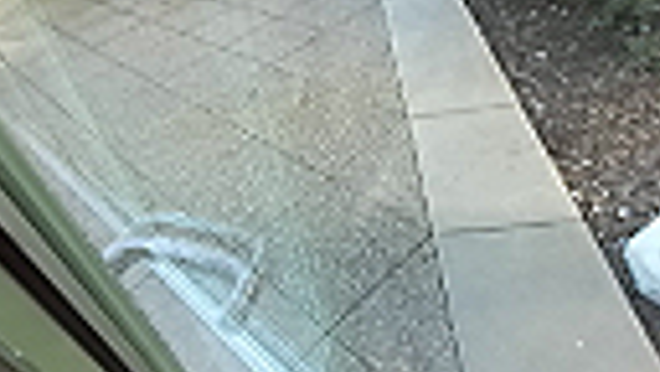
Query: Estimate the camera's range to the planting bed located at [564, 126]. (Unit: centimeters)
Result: Around 170.0 cm
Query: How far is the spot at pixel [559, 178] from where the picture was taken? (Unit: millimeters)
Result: Around 1516 mm
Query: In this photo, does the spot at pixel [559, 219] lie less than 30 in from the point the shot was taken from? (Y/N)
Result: N
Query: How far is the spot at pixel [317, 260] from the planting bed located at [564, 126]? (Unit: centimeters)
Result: Around 105.1 cm
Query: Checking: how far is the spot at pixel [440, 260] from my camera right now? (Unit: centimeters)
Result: Around 134.4 cm
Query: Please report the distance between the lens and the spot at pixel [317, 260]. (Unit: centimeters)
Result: Around 132.3 cm
